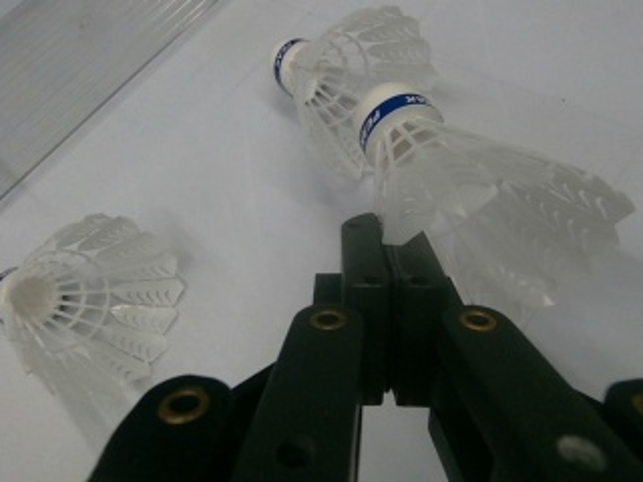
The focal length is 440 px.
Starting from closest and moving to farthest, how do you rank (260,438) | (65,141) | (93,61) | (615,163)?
1. (260,438)
2. (615,163)
3. (65,141)
4. (93,61)

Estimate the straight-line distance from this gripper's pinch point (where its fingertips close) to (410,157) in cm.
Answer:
3.3

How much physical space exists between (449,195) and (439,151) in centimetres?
1.2

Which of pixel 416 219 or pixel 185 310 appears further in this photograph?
pixel 185 310

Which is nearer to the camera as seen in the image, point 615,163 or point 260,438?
point 260,438

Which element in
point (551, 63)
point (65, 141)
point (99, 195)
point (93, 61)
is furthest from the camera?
point (93, 61)

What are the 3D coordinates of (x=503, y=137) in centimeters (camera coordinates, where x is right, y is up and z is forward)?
(7.7, 4.4, 18.0)

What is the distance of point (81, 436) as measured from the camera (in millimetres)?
169

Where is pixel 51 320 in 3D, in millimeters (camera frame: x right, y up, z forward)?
(-115, -34, 191)

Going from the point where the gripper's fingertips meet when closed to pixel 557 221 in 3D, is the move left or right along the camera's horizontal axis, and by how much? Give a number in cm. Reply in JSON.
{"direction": "right", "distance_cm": 5.5}

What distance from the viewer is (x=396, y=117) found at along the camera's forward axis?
0.125 metres

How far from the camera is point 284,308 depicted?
0.171m

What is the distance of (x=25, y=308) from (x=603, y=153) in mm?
243

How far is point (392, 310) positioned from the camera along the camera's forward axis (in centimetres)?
8.4

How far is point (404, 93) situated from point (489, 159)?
0.035m

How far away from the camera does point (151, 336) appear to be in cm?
18.0

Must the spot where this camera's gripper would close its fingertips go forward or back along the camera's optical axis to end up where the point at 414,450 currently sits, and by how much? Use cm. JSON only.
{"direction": "forward", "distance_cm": 2.6}

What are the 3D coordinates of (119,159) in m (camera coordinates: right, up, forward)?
(-0.105, 0.042, 0.232)

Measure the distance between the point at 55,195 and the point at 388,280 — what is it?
21.3 cm

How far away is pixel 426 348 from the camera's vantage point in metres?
0.081

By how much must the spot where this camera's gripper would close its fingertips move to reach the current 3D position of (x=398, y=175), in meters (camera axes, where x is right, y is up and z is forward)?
(0.006, 0.026, 0.002)

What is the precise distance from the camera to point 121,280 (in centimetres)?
19.0

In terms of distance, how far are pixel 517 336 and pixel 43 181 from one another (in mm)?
252

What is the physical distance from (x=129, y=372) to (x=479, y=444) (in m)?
0.151

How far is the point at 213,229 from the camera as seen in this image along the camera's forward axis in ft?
0.644

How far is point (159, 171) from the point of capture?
0.221 metres

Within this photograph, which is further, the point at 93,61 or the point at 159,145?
the point at 93,61
